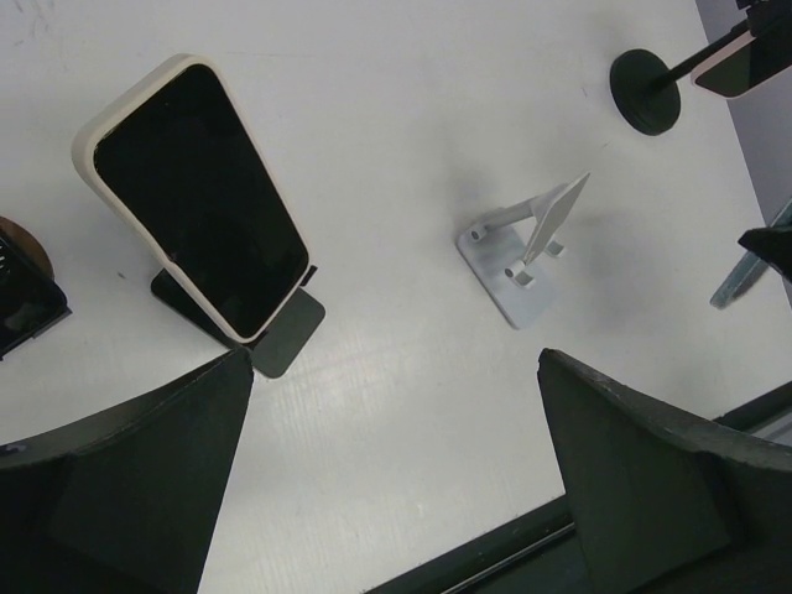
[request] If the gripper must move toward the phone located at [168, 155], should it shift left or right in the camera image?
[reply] left
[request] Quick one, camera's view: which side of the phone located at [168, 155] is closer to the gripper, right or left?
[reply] right
